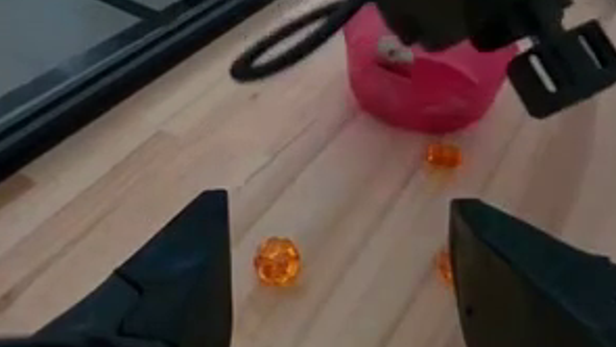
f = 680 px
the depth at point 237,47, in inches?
I'd estimate 19.7 inches.

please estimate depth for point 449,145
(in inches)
16.4 inches, roughly.

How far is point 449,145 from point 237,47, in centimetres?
About 18.0 centimetres, straight-line.

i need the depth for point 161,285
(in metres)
Around 0.073 metres.

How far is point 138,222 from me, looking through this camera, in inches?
Somewhere near 14.3 inches.

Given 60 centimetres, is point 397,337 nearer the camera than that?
yes

